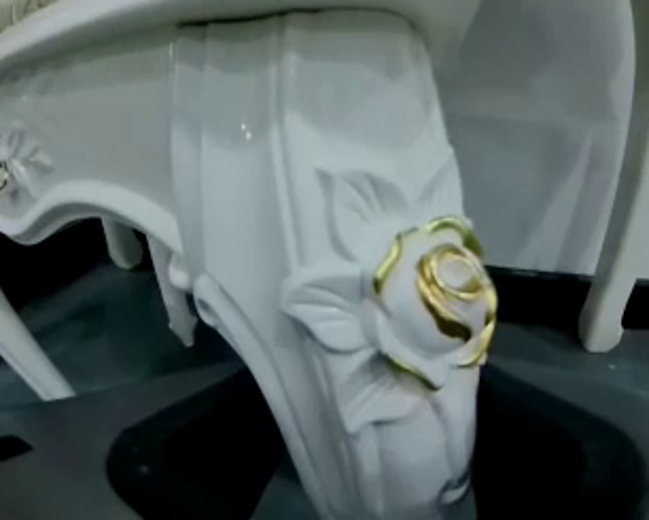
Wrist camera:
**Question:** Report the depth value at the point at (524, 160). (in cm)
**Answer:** Approximately 38.9cm.

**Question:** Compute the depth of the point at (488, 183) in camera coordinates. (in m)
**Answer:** Approximately 0.424m.

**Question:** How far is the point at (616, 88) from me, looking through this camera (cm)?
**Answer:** Approximately 29.1cm.

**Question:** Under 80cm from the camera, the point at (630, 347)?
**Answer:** Yes.

